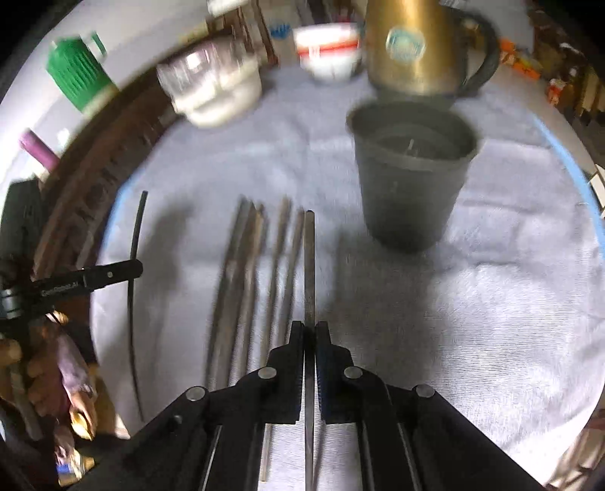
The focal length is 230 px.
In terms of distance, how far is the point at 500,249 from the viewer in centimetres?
15.2

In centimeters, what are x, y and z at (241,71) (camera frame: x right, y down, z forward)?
(-10.9, -32.7, 27.7)

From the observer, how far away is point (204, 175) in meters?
0.297

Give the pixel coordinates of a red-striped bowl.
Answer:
(329, 49)

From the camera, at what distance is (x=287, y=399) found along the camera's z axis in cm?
6.9

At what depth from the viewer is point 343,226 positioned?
0.202 metres

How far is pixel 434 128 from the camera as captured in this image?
0.115 meters

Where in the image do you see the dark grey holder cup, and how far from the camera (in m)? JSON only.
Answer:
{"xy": [412, 178], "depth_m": 0.101}

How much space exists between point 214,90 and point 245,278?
30.9 cm

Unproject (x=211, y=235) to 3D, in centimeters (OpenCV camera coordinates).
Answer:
(-10.5, -3.4, 24.2)

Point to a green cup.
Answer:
(78, 72)

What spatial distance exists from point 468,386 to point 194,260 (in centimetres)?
28.3

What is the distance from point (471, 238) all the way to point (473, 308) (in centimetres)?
6.2

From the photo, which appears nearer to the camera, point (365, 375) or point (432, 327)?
point (365, 375)

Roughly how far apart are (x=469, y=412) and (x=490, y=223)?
6.44 inches

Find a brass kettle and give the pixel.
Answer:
(412, 45)

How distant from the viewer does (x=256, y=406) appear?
0.202 ft

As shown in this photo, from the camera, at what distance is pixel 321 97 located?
1.010 ft

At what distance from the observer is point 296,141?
269 mm

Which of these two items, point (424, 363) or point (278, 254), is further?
point (278, 254)

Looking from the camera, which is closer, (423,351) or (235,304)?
(423,351)
